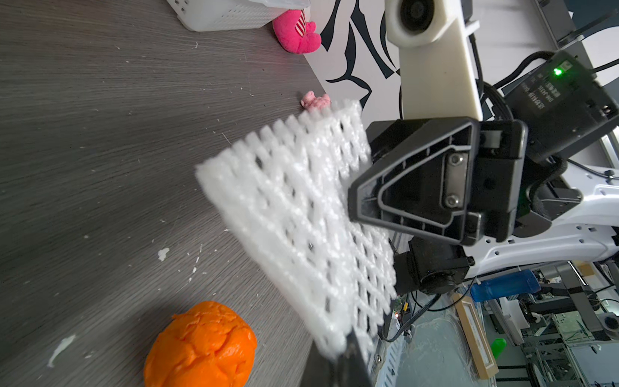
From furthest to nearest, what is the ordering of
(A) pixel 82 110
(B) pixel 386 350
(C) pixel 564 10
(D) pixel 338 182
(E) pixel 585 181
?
(C) pixel 564 10 > (B) pixel 386 350 > (E) pixel 585 181 > (A) pixel 82 110 > (D) pixel 338 182

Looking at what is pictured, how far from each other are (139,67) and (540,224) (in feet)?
1.419

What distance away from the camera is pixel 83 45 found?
0.245 meters

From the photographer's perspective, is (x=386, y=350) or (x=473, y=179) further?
(x=386, y=350)

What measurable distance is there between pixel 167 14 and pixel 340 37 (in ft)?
1.436

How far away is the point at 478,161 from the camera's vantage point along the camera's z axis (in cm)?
13.7

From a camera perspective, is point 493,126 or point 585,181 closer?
point 493,126

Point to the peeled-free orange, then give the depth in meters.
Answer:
(201,362), 0.153 meters

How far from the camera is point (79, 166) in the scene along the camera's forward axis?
0.203 metres

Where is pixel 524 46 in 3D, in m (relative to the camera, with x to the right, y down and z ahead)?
(0.445, -0.283, 0.484)

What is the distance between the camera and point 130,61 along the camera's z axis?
273mm

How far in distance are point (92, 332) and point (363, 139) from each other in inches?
7.97

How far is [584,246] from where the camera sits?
31.3 centimetres

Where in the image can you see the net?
[294,222]

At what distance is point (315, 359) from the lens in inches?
2.88

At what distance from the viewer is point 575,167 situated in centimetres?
24.8

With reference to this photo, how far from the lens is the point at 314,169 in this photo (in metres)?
0.088

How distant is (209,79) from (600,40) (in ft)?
2.223

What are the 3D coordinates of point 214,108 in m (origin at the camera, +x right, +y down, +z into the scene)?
(-0.119, -0.101, 0.332)
